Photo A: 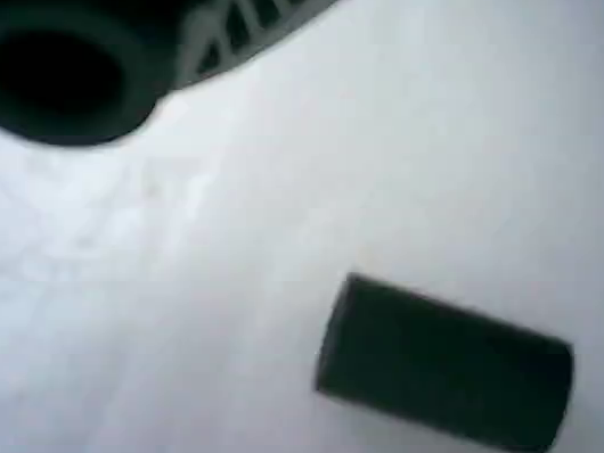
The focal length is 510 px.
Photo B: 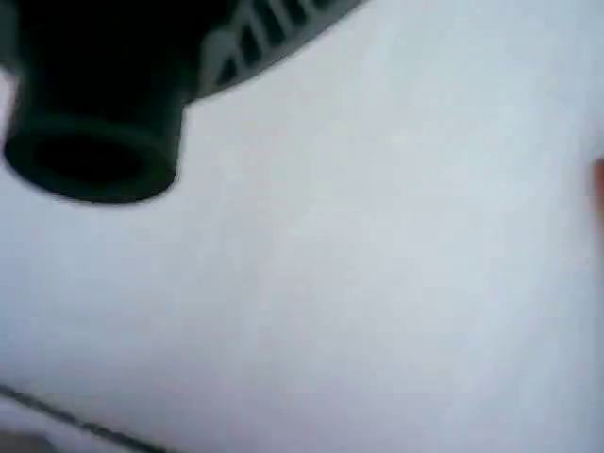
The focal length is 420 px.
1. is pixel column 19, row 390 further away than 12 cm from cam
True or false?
True.
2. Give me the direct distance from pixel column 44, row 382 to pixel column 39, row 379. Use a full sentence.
Taking depth into account, pixel column 44, row 382 and pixel column 39, row 379 are 0.3 cm apart.
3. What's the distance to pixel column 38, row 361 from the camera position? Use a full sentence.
The distance between the lens and pixel column 38, row 361 is 23.0 cm.
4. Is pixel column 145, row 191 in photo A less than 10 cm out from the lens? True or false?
False.
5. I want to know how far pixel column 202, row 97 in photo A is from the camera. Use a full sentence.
The camera is separated from pixel column 202, row 97 in photo A by 18.6 cm.
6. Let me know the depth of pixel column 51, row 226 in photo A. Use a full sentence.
The distance between the camera and pixel column 51, row 226 in photo A comes out to 18.8 cm.
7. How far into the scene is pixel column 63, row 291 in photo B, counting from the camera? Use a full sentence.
Looking through the camera, pixel column 63, row 291 in photo B is about 22.6 cm away.
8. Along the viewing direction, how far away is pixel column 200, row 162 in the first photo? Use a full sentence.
Pixel column 200, row 162 in the first photo sits 18.9 cm from the camera.
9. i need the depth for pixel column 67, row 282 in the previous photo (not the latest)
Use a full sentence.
Pixel column 67, row 282 in the previous photo (not the latest) lies at roughly 19.0 cm from the camera.
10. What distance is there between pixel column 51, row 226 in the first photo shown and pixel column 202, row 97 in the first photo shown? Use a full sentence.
The vector from pixel column 51, row 226 in the first photo shown to pixel column 202, row 97 in the first photo shown has a length of 7.2 cm.
